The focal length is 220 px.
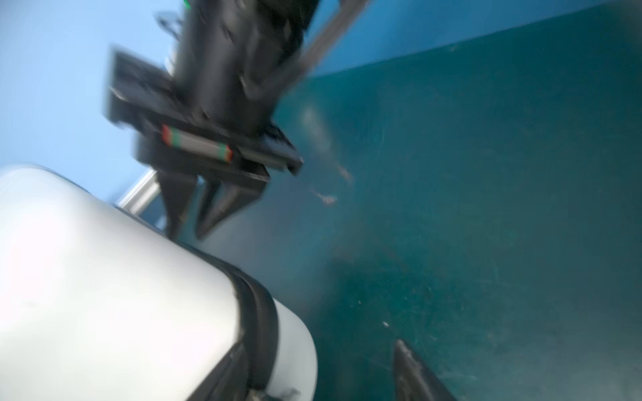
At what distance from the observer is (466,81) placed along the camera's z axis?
0.308 m

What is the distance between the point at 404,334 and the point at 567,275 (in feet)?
0.400

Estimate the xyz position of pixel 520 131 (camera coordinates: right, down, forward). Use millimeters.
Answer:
(212, -79, 234)

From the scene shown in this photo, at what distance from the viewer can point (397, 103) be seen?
1.135ft

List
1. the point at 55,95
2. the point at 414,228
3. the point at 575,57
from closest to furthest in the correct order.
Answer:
the point at 414,228, the point at 575,57, the point at 55,95

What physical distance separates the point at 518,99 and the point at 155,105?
349mm

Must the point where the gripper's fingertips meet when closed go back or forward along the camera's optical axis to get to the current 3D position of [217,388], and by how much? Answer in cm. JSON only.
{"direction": "back", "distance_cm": 2.6}

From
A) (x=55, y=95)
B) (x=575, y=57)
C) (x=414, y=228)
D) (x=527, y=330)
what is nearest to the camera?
(x=527, y=330)

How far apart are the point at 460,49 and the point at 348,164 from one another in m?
0.259

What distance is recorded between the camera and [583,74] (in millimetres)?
239

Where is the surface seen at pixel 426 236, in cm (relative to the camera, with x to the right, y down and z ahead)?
(10.5, 2.2, 21.7)

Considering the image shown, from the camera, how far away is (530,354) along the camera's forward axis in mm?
147

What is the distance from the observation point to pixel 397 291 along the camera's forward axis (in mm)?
202

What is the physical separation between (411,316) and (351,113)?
12.32 inches

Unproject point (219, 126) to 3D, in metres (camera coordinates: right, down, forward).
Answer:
(-0.047, -0.038, 0.107)

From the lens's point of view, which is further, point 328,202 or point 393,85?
point 393,85

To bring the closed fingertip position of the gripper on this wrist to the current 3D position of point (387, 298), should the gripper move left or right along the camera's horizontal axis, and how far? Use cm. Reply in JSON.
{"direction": "right", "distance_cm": 6.3}

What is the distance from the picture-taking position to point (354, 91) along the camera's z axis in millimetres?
424

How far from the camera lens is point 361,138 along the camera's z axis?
33.8 cm

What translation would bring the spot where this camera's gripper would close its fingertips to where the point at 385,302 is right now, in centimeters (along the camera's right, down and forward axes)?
(6.2, 2.5, 10.7)

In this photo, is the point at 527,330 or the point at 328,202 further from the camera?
the point at 328,202

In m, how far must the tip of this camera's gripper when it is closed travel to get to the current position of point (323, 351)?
0.126

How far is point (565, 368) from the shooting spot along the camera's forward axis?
137 millimetres

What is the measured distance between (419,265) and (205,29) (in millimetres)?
214

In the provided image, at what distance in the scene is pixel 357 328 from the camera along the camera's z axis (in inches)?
7.86

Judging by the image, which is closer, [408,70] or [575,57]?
[575,57]

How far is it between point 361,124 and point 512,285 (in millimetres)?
272
